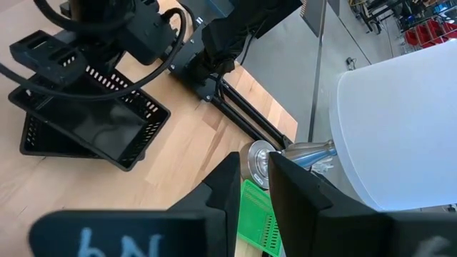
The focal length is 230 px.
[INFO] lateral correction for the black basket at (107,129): left
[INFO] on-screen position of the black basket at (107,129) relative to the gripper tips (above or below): above
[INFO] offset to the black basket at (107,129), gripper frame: left: 21.5 cm, down: 8.0 cm, forward: 26.4 cm
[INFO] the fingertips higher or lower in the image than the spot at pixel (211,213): higher
